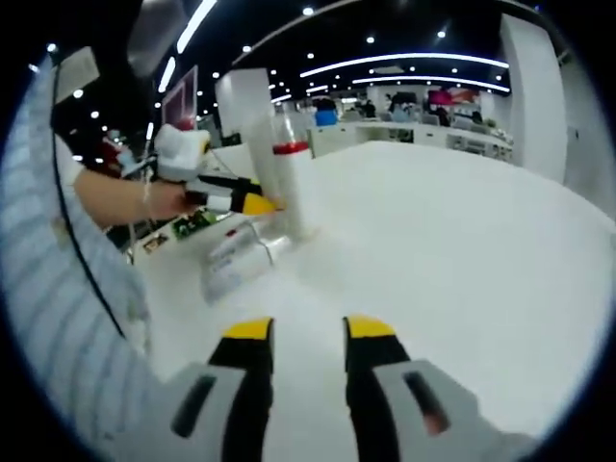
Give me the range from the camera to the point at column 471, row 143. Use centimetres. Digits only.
243.5
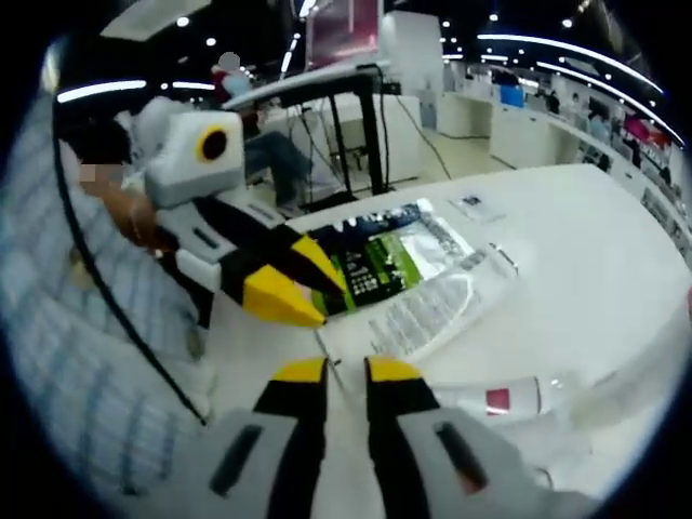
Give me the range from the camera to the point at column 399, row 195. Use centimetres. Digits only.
29.7
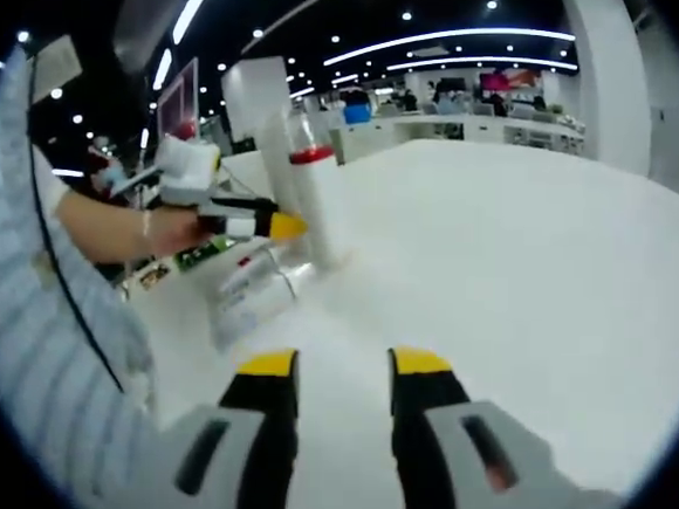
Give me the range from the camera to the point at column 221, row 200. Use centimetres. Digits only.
28.3
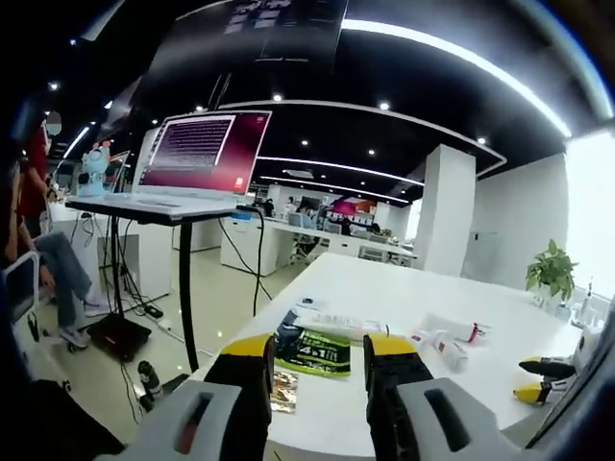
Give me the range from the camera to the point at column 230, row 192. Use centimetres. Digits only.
39.5
